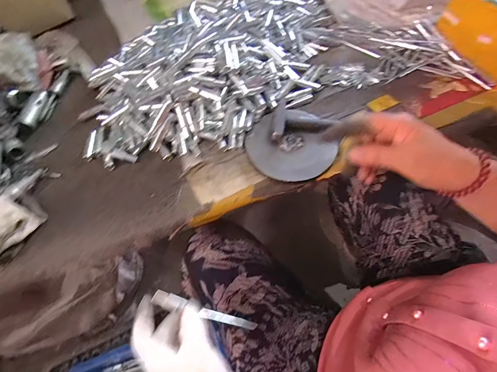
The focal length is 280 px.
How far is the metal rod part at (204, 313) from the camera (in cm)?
33.8
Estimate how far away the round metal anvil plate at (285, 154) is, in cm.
38.9
